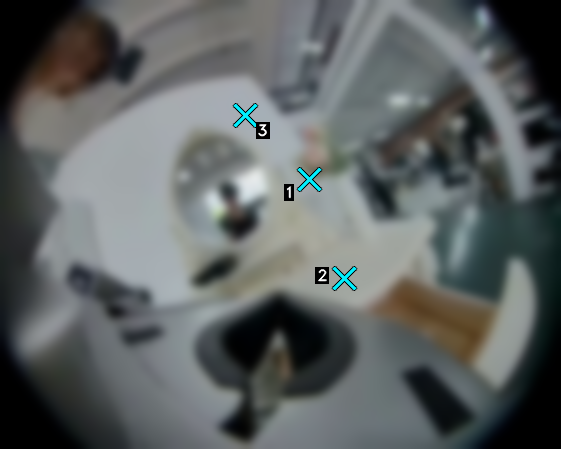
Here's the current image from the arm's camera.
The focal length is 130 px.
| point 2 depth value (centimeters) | 25.8 |
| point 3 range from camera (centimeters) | 60.5 |
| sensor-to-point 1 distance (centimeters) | 62.8 |
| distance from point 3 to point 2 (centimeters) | 87.1 |
